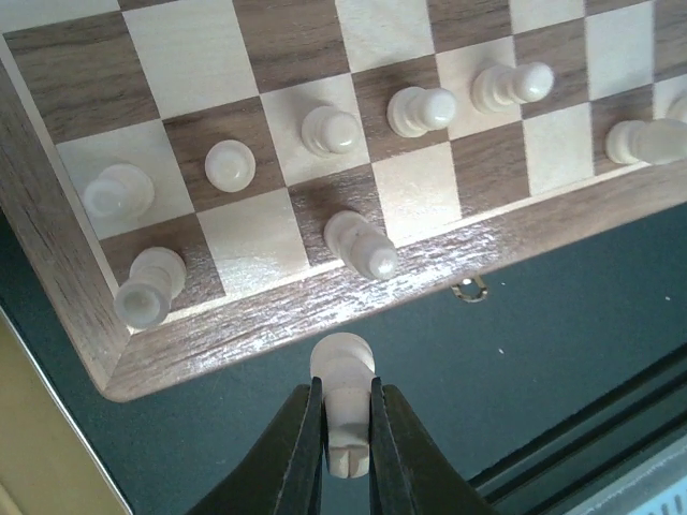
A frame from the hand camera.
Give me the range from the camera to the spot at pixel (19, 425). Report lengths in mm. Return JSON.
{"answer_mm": 139}
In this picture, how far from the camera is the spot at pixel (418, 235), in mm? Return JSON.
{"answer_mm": 158}
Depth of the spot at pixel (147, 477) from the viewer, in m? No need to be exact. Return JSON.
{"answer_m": 0.18}
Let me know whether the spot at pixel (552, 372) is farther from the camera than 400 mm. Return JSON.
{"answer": false}
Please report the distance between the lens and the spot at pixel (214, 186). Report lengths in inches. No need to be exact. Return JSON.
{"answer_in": 5}
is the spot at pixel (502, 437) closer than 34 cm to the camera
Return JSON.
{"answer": true}
